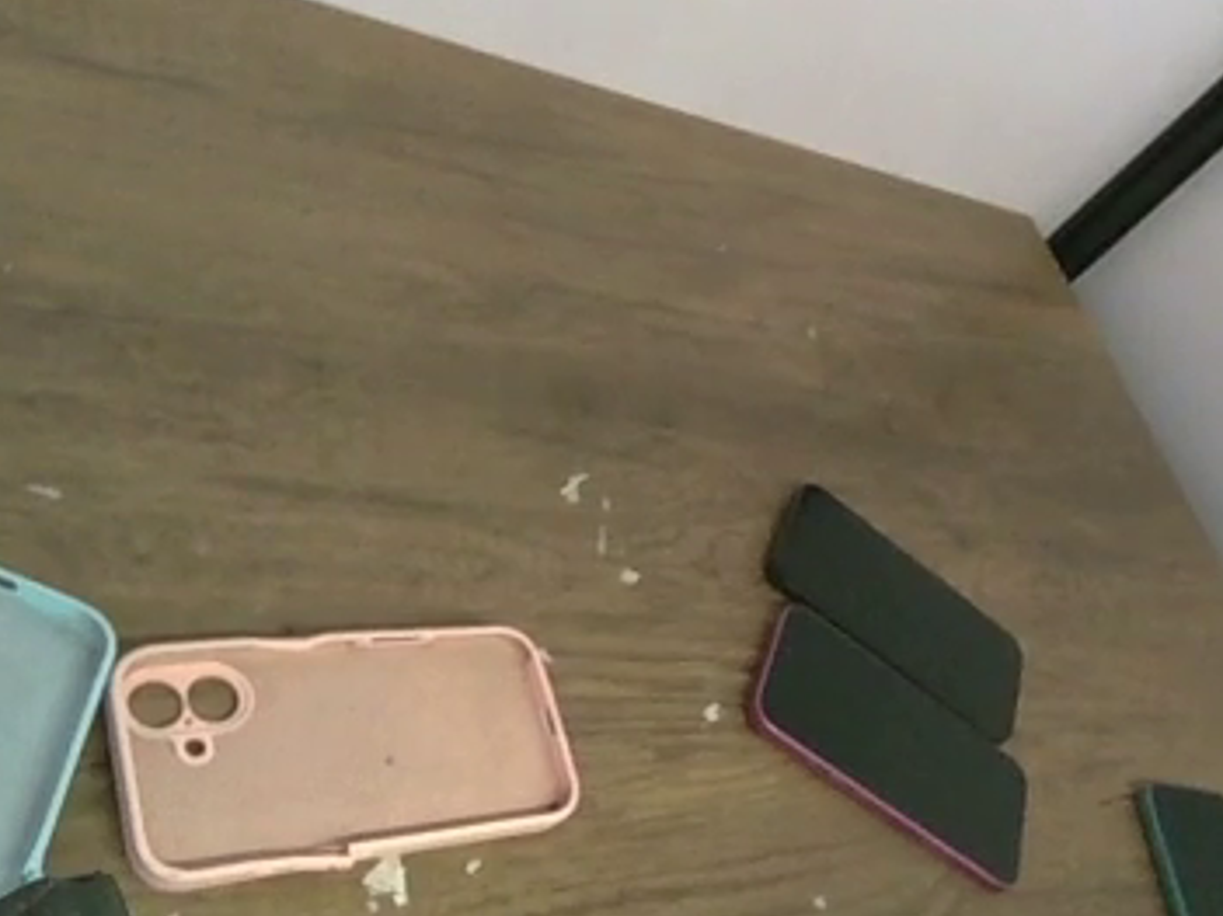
1. Which half of the photo would a careless crop have to discard to lose the black phone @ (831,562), left or right? Return JSON.
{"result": "right"}
2. Which border of the image, left or right, is farther from the phone case @ (318,754)? Return JSON.
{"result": "right"}
